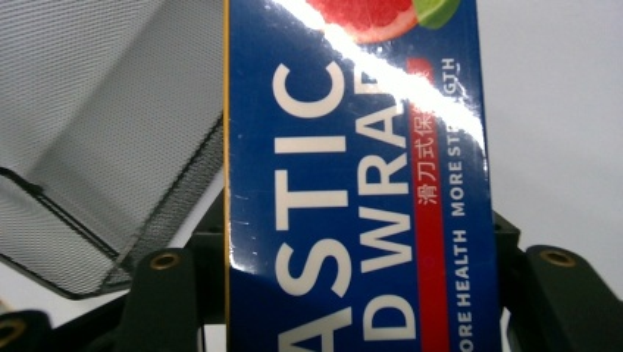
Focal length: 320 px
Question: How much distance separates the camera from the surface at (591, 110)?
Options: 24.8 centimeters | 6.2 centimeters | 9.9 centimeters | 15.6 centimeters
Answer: 24.8 centimeters

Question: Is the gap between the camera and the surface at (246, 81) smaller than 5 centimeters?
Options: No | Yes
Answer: No

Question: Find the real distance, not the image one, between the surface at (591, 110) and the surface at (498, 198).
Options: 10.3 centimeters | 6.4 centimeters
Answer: 10.3 centimeters

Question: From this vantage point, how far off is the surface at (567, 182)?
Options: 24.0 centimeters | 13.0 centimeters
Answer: 24.0 centimeters

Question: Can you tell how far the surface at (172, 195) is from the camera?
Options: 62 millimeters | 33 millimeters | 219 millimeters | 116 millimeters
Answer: 219 millimeters

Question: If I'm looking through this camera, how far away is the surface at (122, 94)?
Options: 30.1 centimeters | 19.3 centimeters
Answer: 30.1 centimeters

